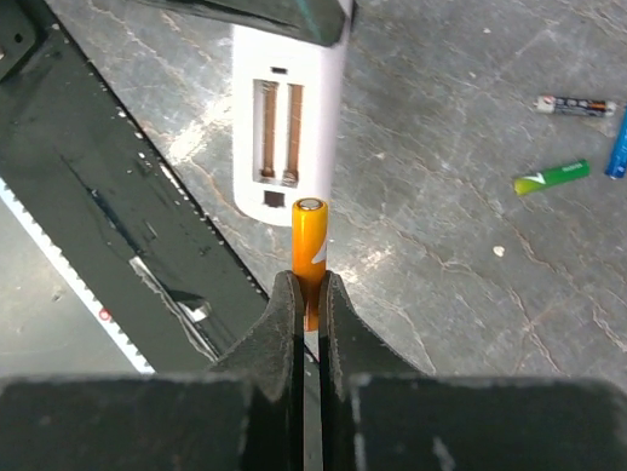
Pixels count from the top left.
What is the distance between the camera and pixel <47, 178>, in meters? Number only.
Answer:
0.356
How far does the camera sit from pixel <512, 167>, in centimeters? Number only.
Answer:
29.2
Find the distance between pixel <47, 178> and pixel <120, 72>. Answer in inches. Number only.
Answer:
4.0
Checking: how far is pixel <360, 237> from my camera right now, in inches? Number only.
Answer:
12.7
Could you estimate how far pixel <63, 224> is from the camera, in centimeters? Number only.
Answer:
36.3
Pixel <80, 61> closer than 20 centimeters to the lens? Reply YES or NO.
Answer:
NO.
